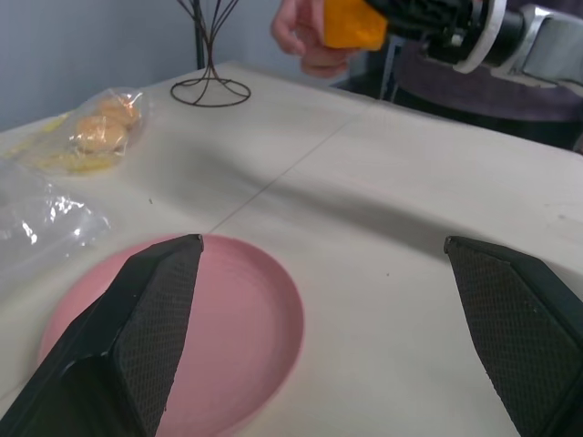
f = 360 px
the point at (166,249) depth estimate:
8.2 cm
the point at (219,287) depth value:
32.8 cm
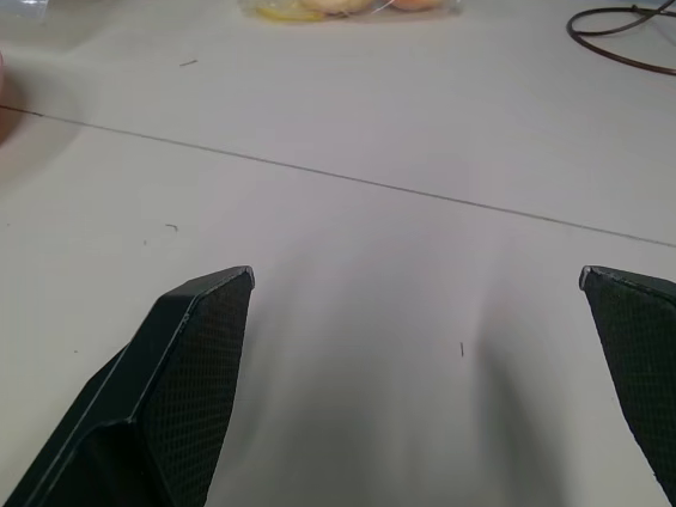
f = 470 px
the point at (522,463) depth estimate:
13.1 cm
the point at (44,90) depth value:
29.6 cm
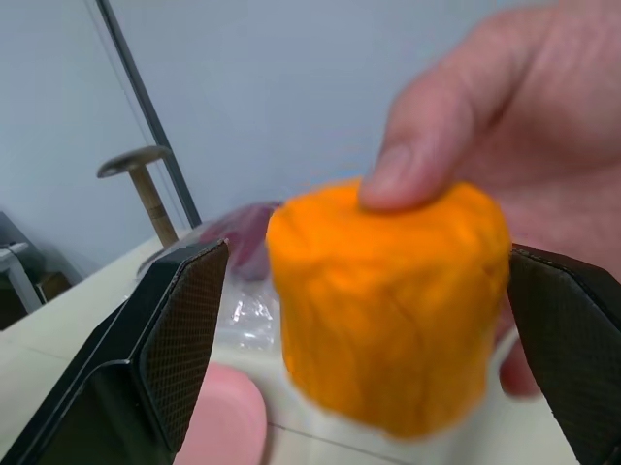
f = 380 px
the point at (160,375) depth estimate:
6.4 cm
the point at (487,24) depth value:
10.2 cm
